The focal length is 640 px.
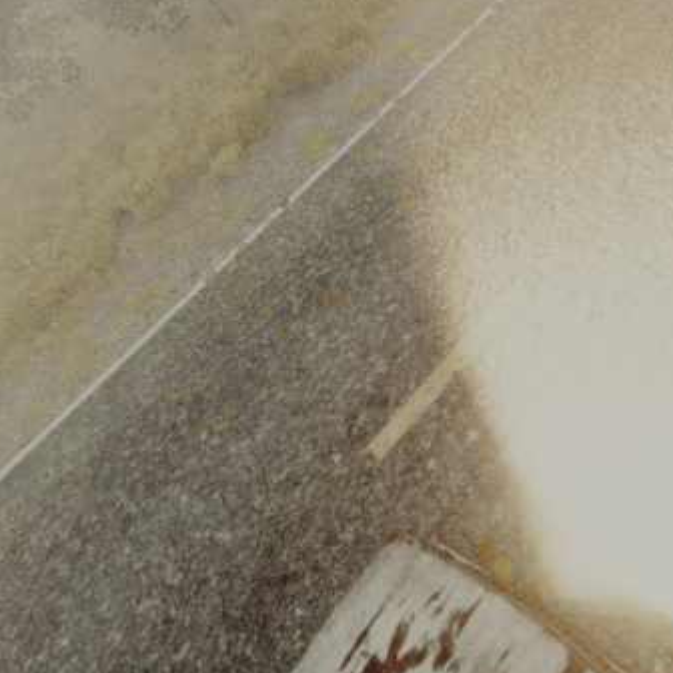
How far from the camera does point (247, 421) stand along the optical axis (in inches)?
214

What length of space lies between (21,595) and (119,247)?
5192mm

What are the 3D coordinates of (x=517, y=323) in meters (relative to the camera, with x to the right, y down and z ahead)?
(1.30, -0.11, 4.50)

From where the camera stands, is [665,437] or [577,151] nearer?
[665,437]

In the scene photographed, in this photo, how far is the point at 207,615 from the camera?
14.9 ft

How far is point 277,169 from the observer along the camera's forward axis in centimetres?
849

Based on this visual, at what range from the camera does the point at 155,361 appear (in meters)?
6.81

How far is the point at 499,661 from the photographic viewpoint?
252cm

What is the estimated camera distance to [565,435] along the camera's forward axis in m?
3.86

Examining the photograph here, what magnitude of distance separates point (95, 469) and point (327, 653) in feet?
12.9

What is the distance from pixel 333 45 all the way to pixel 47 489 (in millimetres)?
7327

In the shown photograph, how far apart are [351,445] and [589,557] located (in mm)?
1776

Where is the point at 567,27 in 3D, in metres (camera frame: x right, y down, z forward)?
(2.54, -3.39, 6.44)

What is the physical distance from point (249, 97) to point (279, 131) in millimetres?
1001

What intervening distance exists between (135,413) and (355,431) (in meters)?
2.65

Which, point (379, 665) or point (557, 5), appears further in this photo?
point (557, 5)

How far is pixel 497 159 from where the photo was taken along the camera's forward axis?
5703mm

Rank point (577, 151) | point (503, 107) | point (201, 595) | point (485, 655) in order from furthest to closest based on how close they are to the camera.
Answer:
point (503, 107), point (577, 151), point (201, 595), point (485, 655)

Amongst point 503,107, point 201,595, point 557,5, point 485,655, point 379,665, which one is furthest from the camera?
point 557,5

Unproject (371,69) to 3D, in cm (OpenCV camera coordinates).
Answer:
(52, -393, 889)

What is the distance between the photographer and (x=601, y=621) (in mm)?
3262

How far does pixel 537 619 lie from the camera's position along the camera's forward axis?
257 centimetres
